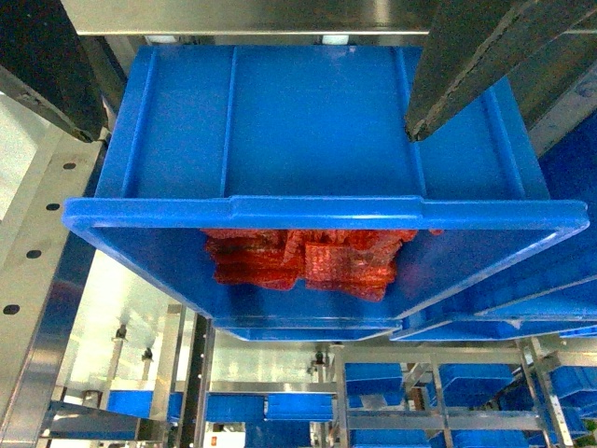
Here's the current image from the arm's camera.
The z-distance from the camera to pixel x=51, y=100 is 3 in.
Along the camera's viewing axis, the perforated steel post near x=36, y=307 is 12 in out.
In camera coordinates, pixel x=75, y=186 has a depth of 14 in.
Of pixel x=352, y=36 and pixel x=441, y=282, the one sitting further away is pixel x=441, y=282.
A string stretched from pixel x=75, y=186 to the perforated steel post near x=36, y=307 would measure 5 in.
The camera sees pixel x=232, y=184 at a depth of 10 in.
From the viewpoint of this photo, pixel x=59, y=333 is 13 in away.
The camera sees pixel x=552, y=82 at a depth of 14 in.
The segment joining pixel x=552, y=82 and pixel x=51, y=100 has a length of 16 in.
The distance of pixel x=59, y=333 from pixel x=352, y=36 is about 14 in.
